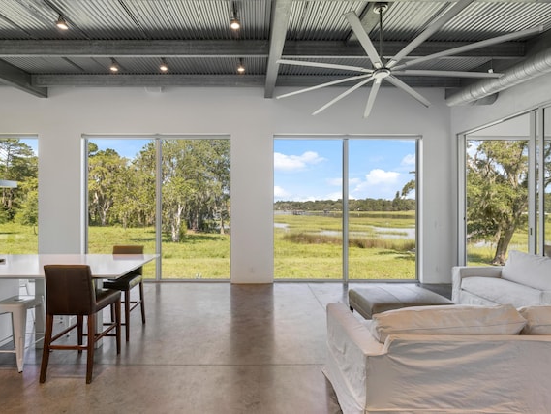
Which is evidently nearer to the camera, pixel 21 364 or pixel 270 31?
pixel 21 364

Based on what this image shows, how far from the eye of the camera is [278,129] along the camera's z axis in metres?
5.77

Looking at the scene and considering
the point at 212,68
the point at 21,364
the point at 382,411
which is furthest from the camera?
the point at 212,68

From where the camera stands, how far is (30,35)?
419cm

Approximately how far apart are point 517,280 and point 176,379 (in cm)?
379

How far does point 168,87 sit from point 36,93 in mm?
2128

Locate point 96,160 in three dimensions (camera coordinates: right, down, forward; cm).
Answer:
(-320, -83, 591)

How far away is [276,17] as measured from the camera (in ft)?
10.7

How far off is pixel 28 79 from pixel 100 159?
61.7 inches

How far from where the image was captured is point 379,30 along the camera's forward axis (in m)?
4.08

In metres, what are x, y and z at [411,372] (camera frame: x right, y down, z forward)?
(0.70, 0.86, 1.71)

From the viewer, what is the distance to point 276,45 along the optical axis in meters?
3.83

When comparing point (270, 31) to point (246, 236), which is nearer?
point (270, 31)

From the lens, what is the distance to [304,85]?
5687 millimetres

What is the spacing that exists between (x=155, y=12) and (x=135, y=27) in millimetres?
496

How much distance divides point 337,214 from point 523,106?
10.1ft

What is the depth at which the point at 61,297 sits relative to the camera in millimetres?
2598

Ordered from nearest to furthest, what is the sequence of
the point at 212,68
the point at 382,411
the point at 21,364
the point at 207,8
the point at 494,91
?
the point at 382,411 < the point at 21,364 < the point at 207,8 < the point at 494,91 < the point at 212,68

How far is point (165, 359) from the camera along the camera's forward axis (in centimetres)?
296

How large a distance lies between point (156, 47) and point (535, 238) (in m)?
5.45

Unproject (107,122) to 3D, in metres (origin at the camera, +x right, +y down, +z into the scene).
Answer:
(-2.92, -1.46, 5.75)

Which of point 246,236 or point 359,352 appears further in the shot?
point 246,236

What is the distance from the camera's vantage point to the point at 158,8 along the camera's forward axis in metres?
3.58
